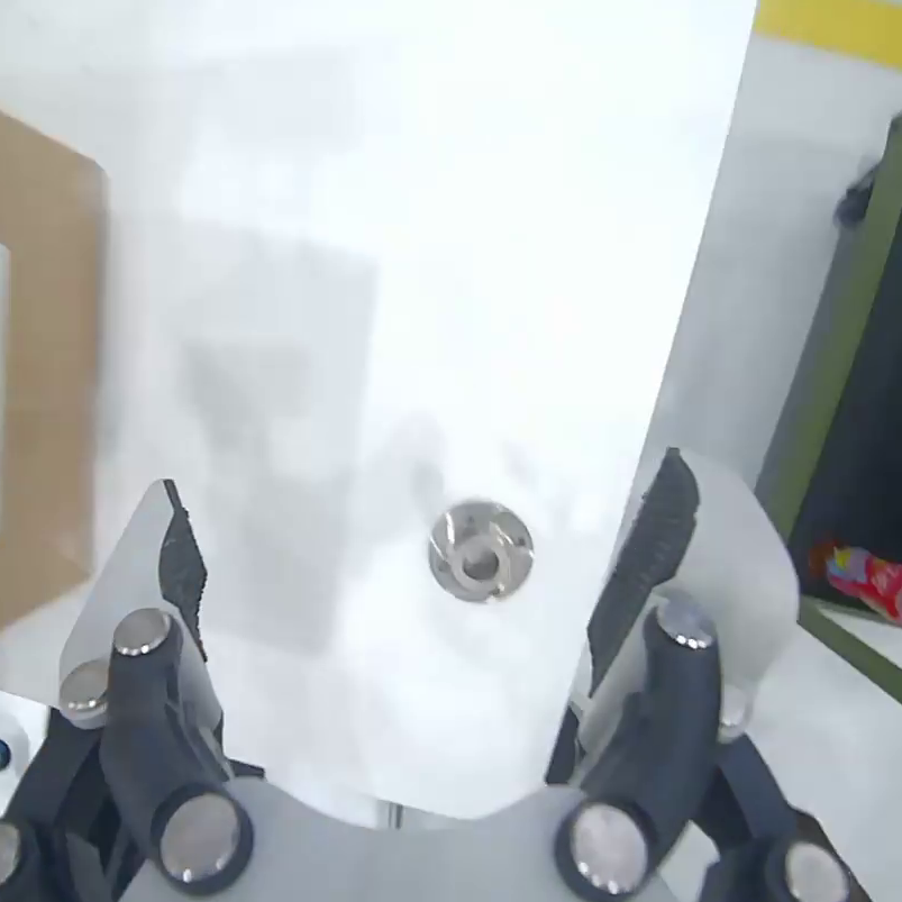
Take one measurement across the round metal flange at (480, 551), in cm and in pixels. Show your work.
Real size ≈ 5.6 cm
Edges: (428, 551), (533, 551)
Apparent size = 533 - 428 = 105 px
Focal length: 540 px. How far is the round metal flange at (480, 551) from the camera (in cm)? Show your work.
Distance = focal length * real size / apparent size = 540 * 5.6 / 105 = 28.8 cm
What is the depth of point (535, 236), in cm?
26.6
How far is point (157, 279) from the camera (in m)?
0.29
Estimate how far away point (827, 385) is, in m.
0.72
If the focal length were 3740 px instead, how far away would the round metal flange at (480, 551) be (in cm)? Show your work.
Distance = focal length * real size / apparent size = 3740 * 5.6 / 105 = 199.5 cm
